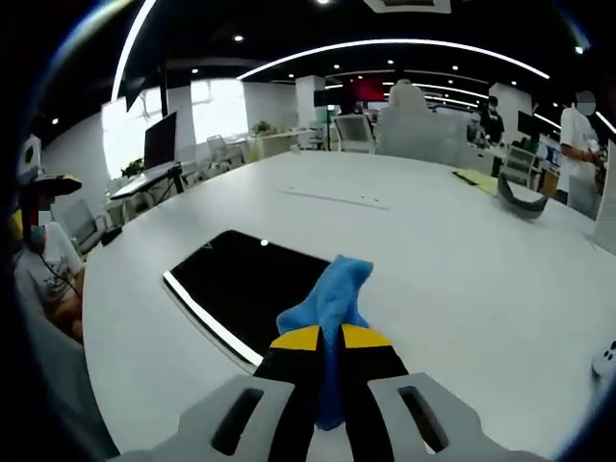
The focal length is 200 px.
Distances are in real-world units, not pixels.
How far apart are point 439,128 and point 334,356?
3.473 ft

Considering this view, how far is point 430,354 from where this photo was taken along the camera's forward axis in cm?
14.1

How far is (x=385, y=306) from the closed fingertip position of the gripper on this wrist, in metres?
0.091

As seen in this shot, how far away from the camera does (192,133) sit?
3545 millimetres

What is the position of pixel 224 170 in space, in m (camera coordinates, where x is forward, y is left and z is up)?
(3.800, 2.043, 1.395)

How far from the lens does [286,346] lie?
8.2cm

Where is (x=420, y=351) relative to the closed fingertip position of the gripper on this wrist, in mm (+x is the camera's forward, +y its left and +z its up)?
(18, -78, -49)

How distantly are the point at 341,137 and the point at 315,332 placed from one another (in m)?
2.225

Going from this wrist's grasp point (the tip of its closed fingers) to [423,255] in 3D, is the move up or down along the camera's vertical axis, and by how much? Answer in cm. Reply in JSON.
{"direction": "up", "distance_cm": 2.9}

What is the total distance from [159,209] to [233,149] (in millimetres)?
4059

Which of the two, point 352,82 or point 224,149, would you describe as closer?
point 352,82

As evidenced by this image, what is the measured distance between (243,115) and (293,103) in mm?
2007

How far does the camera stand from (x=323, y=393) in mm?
79

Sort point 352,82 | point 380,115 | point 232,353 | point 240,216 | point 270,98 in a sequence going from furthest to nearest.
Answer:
point 270,98 > point 352,82 > point 380,115 > point 240,216 > point 232,353

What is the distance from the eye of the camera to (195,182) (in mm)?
3567

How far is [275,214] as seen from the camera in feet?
1.323

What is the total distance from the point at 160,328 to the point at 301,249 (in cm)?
22.9

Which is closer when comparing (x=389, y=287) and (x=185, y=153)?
(x=389, y=287)

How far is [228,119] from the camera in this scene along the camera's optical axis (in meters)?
4.195

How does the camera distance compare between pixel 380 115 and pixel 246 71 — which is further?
pixel 246 71

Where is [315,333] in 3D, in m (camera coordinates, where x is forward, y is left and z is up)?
(0.094, 0.003, -0.049)

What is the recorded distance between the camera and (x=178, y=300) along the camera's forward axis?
20.6cm

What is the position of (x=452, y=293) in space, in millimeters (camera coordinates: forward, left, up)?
(197, -156, -67)

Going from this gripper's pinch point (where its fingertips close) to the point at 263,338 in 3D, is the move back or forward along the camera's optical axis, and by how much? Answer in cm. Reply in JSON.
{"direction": "forward", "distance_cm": 4.0}

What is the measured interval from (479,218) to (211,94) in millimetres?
5651

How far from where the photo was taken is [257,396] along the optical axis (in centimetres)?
5.1

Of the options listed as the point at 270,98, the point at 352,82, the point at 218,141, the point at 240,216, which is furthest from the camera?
the point at 270,98
